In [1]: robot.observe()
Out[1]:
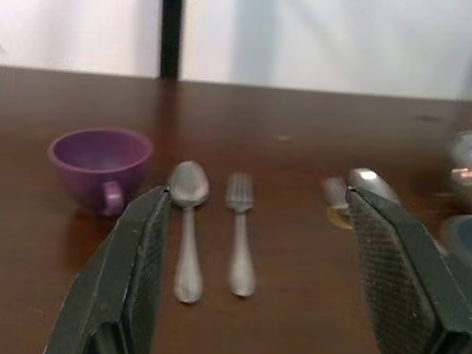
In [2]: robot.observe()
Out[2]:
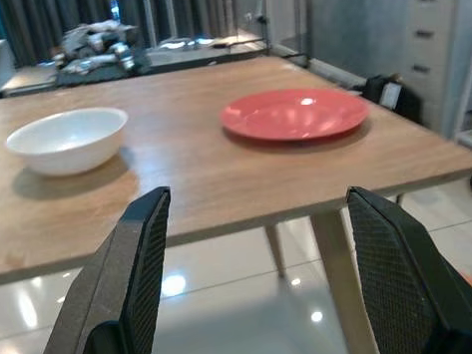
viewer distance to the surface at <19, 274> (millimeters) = 338
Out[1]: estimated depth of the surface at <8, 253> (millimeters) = 318
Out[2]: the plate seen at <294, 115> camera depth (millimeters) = 573
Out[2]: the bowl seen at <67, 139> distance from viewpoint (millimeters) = 529
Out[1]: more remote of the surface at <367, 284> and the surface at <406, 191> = surface at <406, 191>
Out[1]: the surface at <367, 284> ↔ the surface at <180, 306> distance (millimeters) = 216
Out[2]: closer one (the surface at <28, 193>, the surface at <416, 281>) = surface at <416, 281>
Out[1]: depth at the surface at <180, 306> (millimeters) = 293
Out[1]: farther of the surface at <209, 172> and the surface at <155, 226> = surface at <209, 172>
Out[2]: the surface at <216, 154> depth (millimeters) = 493
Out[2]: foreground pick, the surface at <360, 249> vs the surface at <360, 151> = surface at <360, 249>
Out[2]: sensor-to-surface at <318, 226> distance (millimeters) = 531
